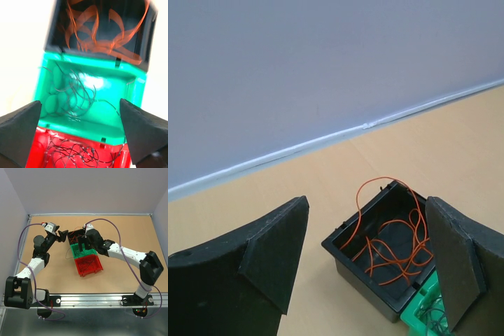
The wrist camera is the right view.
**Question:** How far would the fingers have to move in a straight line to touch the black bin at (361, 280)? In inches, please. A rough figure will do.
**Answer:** The gap is 7 inches.

